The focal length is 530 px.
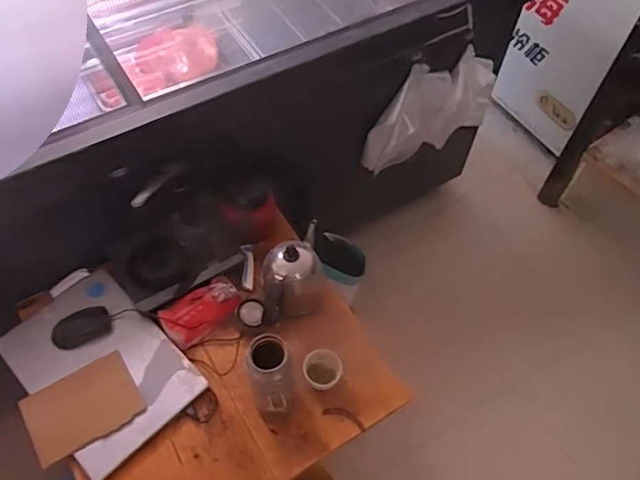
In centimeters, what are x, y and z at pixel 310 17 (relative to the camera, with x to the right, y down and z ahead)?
(-3.3, -79.3, 188.5)

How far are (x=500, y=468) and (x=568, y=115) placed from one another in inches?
50.06

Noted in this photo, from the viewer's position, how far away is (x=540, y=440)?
153.6 centimetres

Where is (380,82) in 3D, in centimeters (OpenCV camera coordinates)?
(14.1, -37.0, 124.5)

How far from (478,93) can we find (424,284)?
66.0 cm

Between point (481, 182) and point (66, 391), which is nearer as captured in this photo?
point (66, 391)

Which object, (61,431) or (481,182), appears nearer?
(61,431)

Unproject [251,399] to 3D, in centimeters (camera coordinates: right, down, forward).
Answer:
(-13.1, 30.5, 101.2)

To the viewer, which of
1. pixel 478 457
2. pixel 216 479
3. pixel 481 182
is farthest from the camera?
pixel 481 182

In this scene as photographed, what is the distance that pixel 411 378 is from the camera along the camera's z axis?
160.0 cm

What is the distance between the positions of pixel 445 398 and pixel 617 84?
105.3cm

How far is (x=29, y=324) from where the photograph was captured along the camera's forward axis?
3.472 feet

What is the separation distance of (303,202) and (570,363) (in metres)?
0.955

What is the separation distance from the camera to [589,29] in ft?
5.949

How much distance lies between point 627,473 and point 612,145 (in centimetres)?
101.1

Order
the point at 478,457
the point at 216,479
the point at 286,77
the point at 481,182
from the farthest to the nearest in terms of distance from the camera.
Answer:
the point at 481,182
the point at 478,457
the point at 286,77
the point at 216,479

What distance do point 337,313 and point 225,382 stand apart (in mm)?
263

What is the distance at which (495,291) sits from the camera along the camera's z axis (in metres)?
1.805

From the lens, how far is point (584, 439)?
1543 millimetres

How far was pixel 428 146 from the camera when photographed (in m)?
1.504

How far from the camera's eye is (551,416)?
61.03 inches

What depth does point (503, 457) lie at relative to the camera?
5.017ft

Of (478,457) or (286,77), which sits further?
(478,457)
